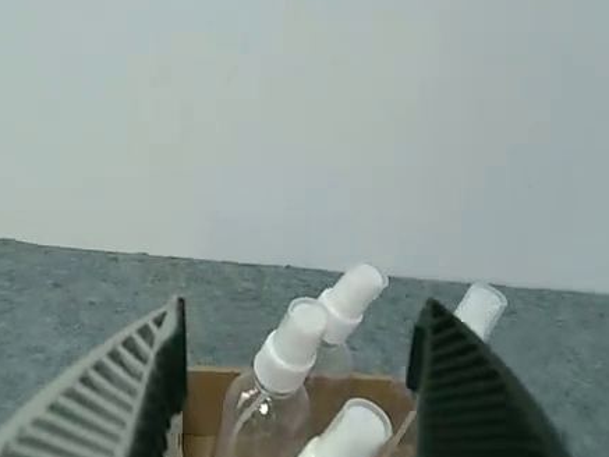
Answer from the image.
Prompt: Tell me the distance between the camera and point <117, 107>. Report lengths in centimeters.
Response: Approx. 47.2cm

Prompt: Point <428, 371> is how far from the camera? Report lengths in centimeters.
Response: Approx. 10.6cm

Prompt: How far is point <389, 159> from me, looking through this camera? Report lengths in centimeters.
Response: Approx. 51.9cm

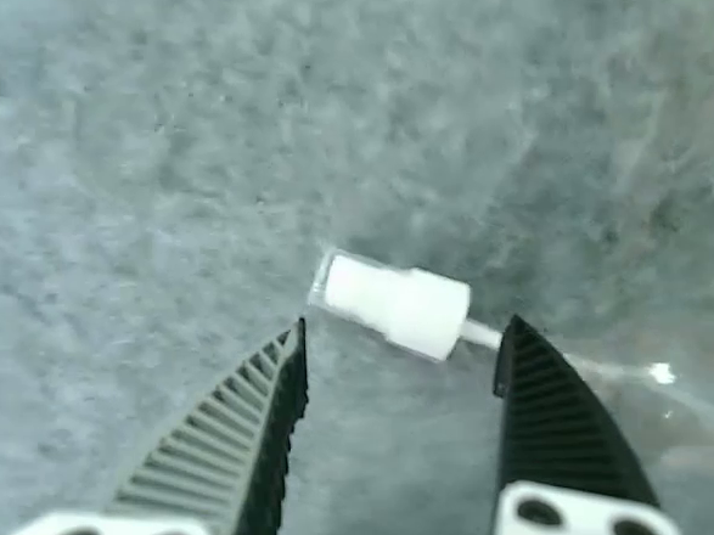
Prompt: Tell me the distance between the camera and point <85, 125>. Report lengths in centimeters.
Response: Approx. 14.9cm

Prompt: Point <485, 106> is how far from the camera? Report lengths in centimeters.
Response: Approx. 14.9cm

Prompt: How far is point <35, 179> from me, looking through this camera? Report lengths in centimeters.
Response: Approx. 15.2cm

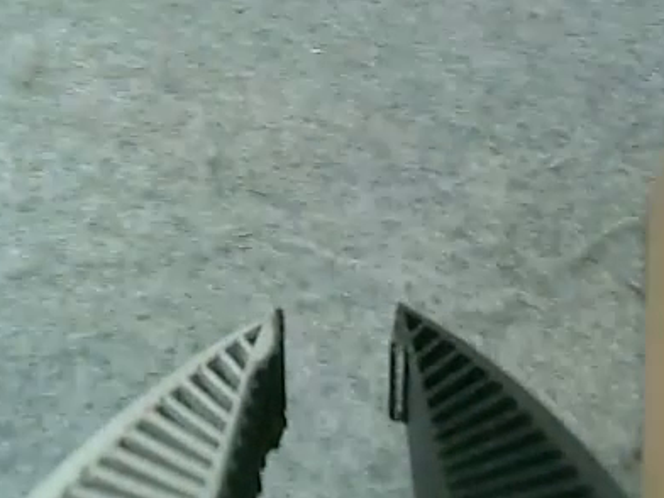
Prompt: Tell me the distance between the camera and point <276, 295>. Report lengths in centimeters.
Response: Approx. 22.4cm

Prompt: Point <112, 21> is how far from the camera? Report lengths in centimeters.
Response: Approx. 29.1cm

Prompt: How far is point <525, 154> from me, looking through this camera? Report lengths in centimeters.
Response: Approx. 25.9cm

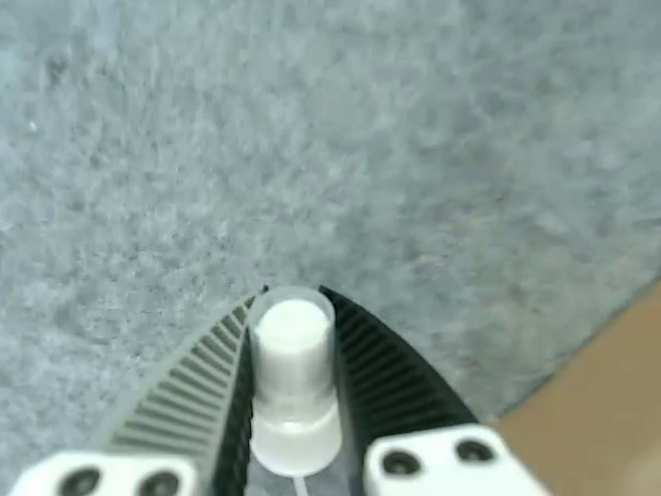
Prompt: Tell me the distance between the camera and point <49, 40>. Report lengths in centimeters.
Response: Approx. 12.1cm

Prompt: Point <82, 396> is how far from the camera? Report lengths in centimeters.
Response: Approx. 15.2cm

Prompt: How far is point <126, 79> from me, looking through this camera? Report lengths in centimeters.
Response: Approx. 12.6cm

